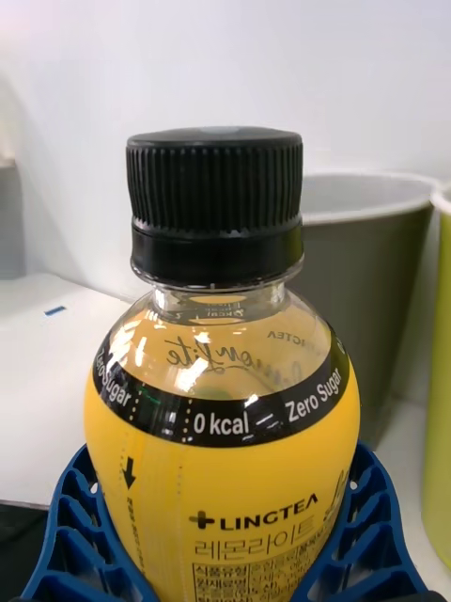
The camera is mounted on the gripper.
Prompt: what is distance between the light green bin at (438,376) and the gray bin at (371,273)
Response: 6.9 centimeters

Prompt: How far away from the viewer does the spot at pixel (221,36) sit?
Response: 37.4 centimeters

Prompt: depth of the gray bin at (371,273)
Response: 20.8 centimeters

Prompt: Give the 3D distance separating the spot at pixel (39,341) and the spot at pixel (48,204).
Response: 32.9 centimeters

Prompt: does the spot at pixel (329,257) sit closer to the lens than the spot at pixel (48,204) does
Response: yes

